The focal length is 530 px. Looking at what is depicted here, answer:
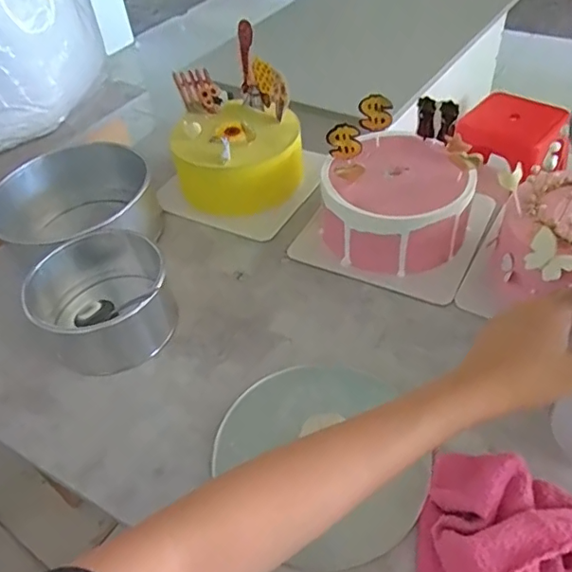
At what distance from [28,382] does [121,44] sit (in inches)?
92.19

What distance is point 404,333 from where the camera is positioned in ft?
1.864

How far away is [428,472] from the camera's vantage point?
454 mm

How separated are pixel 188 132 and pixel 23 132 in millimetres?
363

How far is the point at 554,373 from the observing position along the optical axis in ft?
1.121

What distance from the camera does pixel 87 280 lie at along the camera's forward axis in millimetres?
630

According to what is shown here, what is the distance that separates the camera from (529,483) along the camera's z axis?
1.393ft

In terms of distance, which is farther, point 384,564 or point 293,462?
point 384,564

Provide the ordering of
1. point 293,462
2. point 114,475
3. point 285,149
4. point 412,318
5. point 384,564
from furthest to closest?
point 285,149
point 412,318
point 114,475
point 384,564
point 293,462

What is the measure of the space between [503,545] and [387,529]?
9.1 centimetres

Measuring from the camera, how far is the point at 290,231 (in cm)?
70.4

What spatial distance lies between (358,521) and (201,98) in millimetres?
578

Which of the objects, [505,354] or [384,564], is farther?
[384,564]

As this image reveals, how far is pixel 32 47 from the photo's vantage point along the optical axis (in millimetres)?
872

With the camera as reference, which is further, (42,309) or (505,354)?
(42,309)

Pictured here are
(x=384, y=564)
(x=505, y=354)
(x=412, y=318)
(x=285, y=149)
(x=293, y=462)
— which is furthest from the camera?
(x=285, y=149)

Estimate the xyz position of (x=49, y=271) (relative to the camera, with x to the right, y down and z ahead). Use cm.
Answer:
(-26.2, -1.6, 59.3)

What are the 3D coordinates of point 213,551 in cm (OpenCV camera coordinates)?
(-3.8, 13.9, 28.1)

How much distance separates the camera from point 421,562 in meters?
0.408

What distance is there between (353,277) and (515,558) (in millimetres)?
338

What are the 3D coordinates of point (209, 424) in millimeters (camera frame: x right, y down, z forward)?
(-74, 135, 520)

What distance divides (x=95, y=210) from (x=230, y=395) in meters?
0.394

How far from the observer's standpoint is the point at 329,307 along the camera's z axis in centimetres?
60.2
